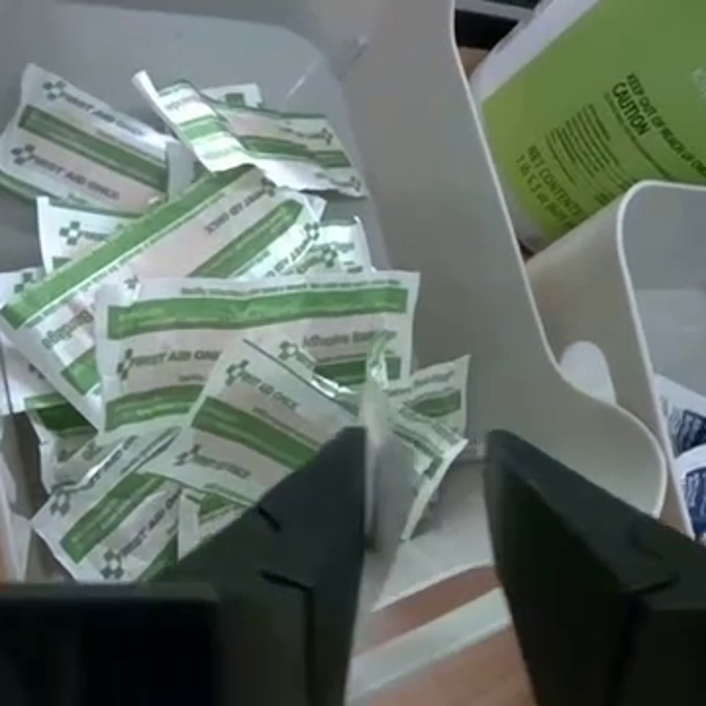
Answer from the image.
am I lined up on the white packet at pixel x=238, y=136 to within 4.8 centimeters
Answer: Nope
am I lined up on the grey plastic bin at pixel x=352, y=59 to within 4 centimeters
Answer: Nope
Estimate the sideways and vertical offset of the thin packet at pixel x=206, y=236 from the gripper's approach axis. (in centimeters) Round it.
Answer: To line the gripper up with the thin packet at pixel x=206, y=236 in its own frame, it should move 5 centimeters left and 3 centimeters up.
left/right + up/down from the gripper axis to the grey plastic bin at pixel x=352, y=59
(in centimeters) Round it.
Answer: Move the gripper 2 centimeters left and 8 centimeters up.
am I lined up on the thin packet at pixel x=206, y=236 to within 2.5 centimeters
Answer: Nope
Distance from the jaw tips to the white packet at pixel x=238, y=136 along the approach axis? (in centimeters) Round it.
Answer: 8 centimeters from the fingertips.
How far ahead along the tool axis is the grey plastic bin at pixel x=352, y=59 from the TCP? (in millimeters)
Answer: It's 146 millimeters.
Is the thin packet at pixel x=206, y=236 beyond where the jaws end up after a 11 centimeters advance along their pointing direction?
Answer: Nope
